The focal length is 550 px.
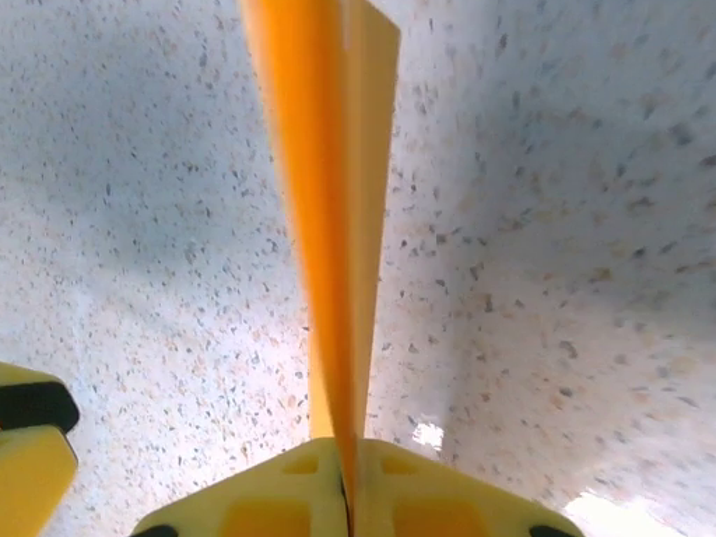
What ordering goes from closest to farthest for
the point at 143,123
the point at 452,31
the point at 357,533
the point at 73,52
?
the point at 357,533
the point at 452,31
the point at 143,123
the point at 73,52

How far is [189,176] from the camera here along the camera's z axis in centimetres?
20.7

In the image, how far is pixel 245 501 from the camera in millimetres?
69

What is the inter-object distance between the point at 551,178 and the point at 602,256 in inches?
0.83

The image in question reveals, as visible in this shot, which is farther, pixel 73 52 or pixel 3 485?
pixel 73 52

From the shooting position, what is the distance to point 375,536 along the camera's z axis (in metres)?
0.061

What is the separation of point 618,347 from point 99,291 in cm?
23.0

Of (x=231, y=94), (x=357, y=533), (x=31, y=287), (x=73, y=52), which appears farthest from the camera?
(x=31, y=287)

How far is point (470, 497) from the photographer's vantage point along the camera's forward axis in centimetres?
6.9

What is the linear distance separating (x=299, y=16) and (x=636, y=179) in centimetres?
8.0

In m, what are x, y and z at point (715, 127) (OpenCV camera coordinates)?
(0.069, -0.027, 0.107)

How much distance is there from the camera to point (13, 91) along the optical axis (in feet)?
0.957

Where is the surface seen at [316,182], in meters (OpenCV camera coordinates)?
(-0.006, -0.013, 0.080)

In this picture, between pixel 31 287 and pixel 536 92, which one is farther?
pixel 31 287

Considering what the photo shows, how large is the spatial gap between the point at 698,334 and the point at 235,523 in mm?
98

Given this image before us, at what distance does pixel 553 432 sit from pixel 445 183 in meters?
0.068

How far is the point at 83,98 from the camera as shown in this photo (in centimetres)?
24.8

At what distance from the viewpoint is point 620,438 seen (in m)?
0.126

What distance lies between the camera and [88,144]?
0.250m

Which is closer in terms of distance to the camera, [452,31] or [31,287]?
[452,31]

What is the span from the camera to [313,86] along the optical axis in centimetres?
7.7

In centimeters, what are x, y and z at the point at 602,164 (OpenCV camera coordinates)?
(5.3, -2.3, 12.0)

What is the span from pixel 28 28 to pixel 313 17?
0.271m
